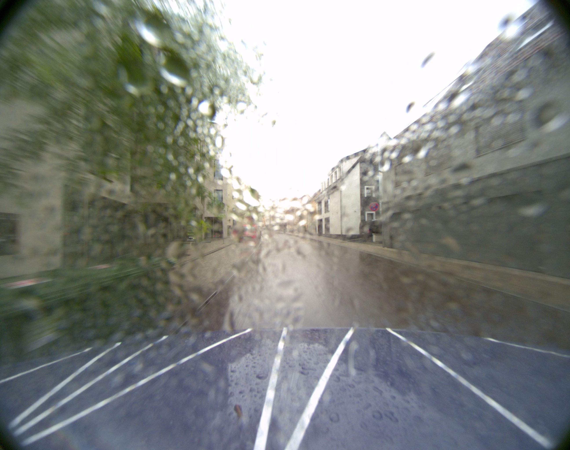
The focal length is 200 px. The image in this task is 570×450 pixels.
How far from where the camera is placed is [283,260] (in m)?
9.80

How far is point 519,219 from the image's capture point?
6.05 m

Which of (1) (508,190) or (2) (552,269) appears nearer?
(2) (552,269)

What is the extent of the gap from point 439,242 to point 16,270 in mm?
13806

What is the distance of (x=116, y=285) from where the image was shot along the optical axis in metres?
2.26

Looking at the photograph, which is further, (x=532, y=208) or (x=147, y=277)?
(x=532, y=208)

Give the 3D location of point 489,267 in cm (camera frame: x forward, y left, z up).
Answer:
(696, -708, -142)

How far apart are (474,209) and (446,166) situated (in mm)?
2261

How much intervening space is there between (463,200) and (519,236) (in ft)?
6.83

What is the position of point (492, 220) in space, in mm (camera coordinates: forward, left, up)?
(6816, -7015, 237)

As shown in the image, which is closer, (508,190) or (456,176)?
(508,190)

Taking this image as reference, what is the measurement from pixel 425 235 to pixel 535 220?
413cm

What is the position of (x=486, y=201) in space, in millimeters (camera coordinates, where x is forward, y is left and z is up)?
(6849, -6870, 881)

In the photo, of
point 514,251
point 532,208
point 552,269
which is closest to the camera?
point 552,269

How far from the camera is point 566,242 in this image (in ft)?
16.4

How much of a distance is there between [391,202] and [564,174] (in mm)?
7190

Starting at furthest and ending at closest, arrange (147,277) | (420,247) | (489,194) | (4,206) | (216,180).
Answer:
(216,180) > (420,247) > (489,194) > (4,206) > (147,277)

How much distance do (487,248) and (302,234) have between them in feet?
101

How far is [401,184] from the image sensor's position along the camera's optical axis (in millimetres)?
11569

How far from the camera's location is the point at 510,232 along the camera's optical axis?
6.27m

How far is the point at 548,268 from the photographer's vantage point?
5317mm

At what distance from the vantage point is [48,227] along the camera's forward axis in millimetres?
5523

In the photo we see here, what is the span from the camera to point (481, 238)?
23.4 feet
